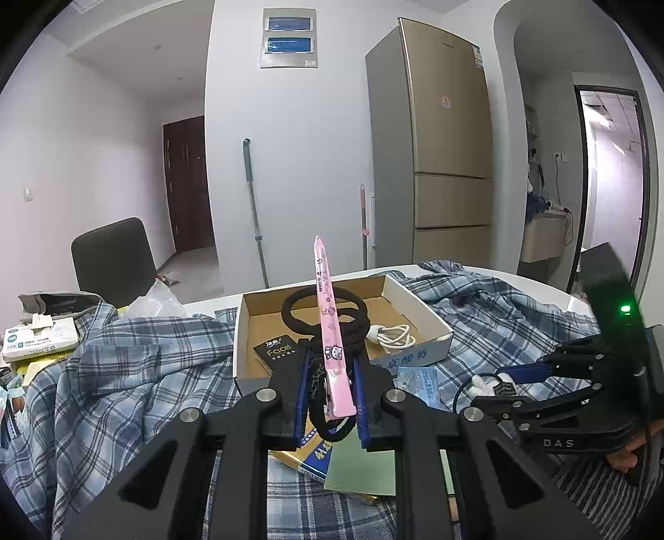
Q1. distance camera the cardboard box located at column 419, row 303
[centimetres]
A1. 33.6 centimetres

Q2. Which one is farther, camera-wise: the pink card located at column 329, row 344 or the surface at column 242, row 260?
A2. The surface at column 242, row 260

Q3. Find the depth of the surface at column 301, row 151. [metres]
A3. 1.276 metres

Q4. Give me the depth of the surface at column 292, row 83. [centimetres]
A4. 110.5 centimetres

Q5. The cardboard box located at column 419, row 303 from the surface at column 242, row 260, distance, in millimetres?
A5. 1251 millimetres

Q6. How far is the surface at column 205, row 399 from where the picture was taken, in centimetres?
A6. 22.5 centimetres

